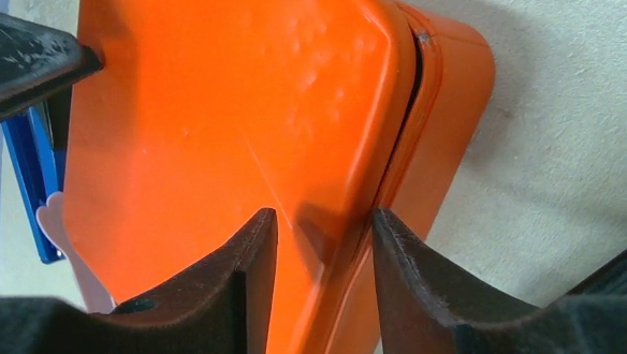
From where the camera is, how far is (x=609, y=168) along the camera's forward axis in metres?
0.157

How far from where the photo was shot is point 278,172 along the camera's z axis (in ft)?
0.518

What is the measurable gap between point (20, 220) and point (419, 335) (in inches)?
20.06

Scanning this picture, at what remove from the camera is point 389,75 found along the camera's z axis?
0.414 ft

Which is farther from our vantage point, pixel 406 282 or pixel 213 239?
pixel 213 239

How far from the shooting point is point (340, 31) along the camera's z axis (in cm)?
13.4

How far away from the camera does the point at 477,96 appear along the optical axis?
0.169 m

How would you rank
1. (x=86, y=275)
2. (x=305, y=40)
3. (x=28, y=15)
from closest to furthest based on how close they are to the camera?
(x=305, y=40) → (x=86, y=275) → (x=28, y=15)

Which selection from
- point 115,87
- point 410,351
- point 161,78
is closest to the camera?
point 410,351

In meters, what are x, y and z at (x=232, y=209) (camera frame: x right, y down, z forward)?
(-0.030, 0.012, 0.178)

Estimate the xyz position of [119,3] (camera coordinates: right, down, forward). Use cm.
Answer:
(-8.6, -7.7, 20.7)

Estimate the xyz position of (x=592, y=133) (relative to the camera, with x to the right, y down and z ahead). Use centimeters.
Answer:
(9.7, -1.5, 15.9)

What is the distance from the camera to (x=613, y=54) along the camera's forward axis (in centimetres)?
15.1

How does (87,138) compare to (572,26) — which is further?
(87,138)

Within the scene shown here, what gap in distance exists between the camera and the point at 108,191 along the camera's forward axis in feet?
0.776

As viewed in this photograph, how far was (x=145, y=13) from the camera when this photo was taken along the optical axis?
0.643 ft

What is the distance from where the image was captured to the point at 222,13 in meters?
0.166

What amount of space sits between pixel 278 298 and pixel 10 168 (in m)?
0.429

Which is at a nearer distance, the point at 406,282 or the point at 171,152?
the point at 406,282

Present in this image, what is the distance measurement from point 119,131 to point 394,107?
146 mm

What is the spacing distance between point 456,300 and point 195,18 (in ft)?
0.477

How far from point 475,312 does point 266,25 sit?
0.385ft

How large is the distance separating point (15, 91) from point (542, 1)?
208mm
